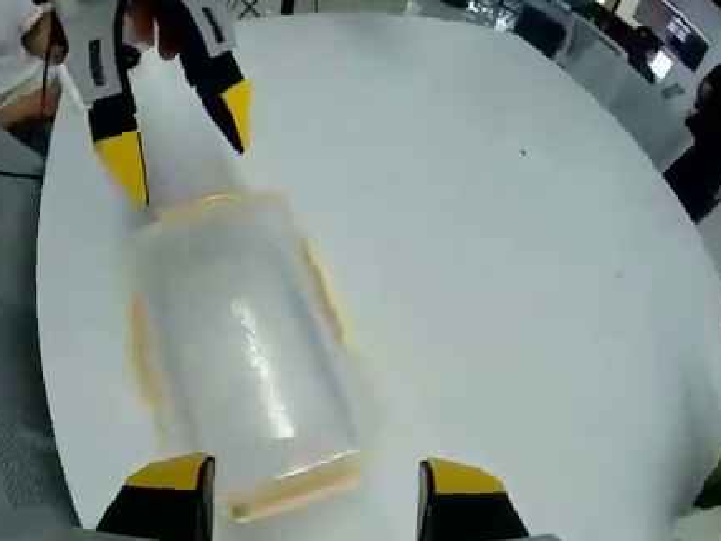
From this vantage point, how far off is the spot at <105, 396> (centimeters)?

18.8cm

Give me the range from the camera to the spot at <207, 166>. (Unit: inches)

12.1in

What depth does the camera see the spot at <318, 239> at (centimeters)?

29.1cm

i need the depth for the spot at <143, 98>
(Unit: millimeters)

353mm

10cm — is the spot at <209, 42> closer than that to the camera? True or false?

False

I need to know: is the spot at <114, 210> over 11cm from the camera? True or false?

True

